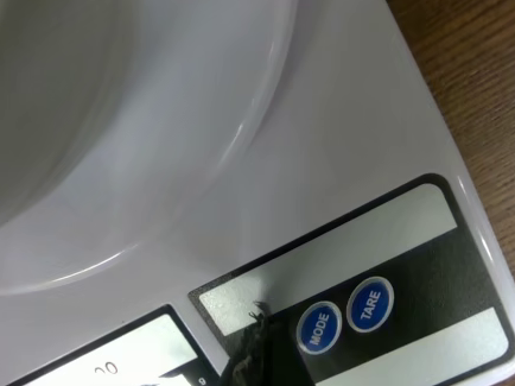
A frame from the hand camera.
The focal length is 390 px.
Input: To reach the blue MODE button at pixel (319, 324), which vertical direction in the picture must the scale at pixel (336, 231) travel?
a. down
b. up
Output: a
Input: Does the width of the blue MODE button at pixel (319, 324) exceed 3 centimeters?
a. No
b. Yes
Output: a
